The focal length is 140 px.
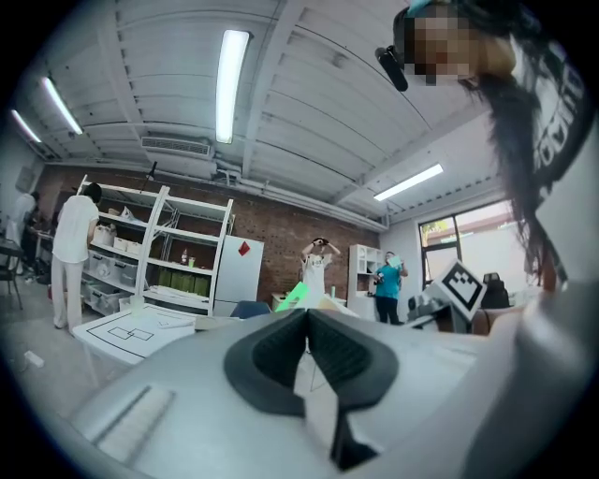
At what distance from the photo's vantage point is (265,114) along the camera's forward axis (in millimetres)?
1368

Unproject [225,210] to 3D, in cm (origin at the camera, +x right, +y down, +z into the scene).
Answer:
(-103.1, -39.0, 173.3)

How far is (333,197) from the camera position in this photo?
304.0cm

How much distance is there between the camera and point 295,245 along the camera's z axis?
277.2cm

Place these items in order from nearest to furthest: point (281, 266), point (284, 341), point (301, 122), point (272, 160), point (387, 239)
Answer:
point (284, 341) < point (301, 122) < point (272, 160) < point (281, 266) < point (387, 239)

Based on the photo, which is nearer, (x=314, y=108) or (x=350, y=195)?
(x=314, y=108)

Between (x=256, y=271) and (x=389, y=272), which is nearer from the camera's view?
(x=256, y=271)

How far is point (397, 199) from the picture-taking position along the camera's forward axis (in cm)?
283.8

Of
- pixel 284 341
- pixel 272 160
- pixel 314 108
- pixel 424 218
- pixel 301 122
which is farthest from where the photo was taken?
pixel 424 218

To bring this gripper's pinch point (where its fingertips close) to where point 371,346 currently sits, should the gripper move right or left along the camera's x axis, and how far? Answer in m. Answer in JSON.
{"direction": "right", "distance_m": 0.029}

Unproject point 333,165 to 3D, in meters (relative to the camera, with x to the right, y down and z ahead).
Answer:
(0.520, -1.226, 2.150)

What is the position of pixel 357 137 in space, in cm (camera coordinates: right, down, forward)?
(73.2, -136.6, 157.6)

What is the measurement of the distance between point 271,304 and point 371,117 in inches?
123.63

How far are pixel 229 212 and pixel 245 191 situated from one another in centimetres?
87.7

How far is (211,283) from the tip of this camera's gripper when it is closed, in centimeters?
183.1

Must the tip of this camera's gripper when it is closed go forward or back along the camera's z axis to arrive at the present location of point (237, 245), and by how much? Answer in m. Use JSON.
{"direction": "forward", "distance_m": 1.634}

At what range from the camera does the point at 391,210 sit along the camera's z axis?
2772 millimetres

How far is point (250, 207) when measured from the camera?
99.84 inches

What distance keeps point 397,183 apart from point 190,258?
316.8cm

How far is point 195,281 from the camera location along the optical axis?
161.6 cm

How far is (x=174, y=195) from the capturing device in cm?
197.9

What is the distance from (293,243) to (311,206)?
829 mm

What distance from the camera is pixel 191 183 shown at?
7.038 ft

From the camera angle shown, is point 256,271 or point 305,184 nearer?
point 256,271

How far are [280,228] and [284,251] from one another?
0.446 meters

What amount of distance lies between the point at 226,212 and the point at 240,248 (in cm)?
50.9

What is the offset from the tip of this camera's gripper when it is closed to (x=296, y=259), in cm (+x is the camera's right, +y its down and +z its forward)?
(-12.4, 34.8, 261.4)
